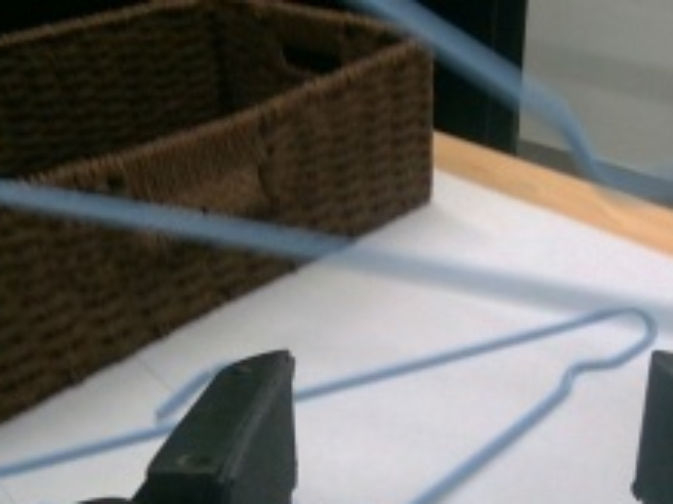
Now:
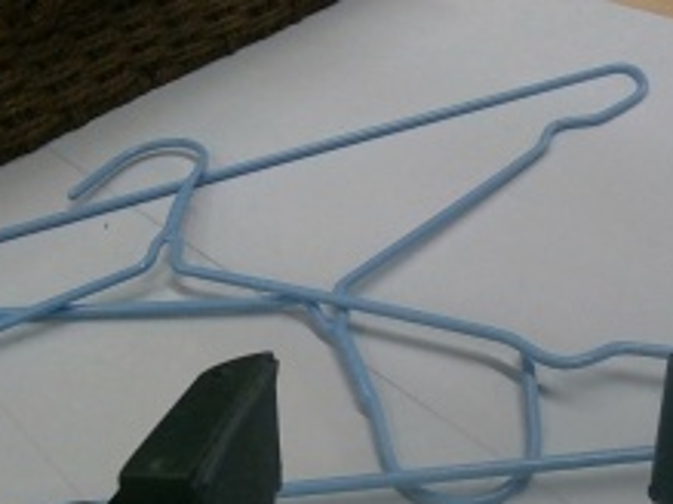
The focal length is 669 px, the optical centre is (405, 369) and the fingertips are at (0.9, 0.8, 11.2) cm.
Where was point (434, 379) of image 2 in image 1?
out of view
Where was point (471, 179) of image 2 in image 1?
[503, 418]
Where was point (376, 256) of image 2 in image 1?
[420, 495]
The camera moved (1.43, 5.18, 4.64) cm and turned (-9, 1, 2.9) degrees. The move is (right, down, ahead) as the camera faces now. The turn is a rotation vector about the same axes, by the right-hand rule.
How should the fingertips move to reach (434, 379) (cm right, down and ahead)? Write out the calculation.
In image 1: out of view, so can't triangulate
Depth by eye ≈ 22.0 cm
Right of the camera = (x - centre x) * depth / focal length = (434 - 405) * 22.0 / 669 = 1.0 cm
Down from the camera = (y - centre y) * depth / focal length = (379 - 369) * 22.0 / 669 = 0.3 cm
Offset = (right, down, depth) - fingertips = (1.0, 0.3, 22.0) - (0.9, 0.8, 11.2) = (0.1, -0.5, 10.8) cm
If I closed now, would that point be between the fingertips? no
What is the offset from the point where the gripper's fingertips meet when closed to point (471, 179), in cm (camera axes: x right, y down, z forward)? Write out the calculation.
In image 1: (503, 418)
Lens distortion: small
Corrected for the turn = (503, 418) rotated by (9, -1, -2.9) degrees = (491, 308)
Disparity in y = 308 - 179 = 129 px
Pixels from centre = 308 - 369 = -61 px
Depth = (focal length * move down - pixels from centre * move ahead) / disparity = (669 * 5.18 - (-61) * 4.64) / 129 = (3465.42 - (-283.04)) / 129 = 3748.46 / 129 = 29.1 cm
Right of the camera = (x - centre x) * depth / focal length = (471 - 405) * 29.1 / 669 = 2.9 cm
Down from the camera = (y - centre y) * depth / focal length = (179 - 369) * 29.1 / 669 = -8.3 cm
Offset = (right, down, depth) - fingertips = (2.9, -8.3, 29.1) - (0.9, 0.8, 11.2) = (2.0, -9.1, 17.9) cm
If I closed now, would that point be between the fingertips? no
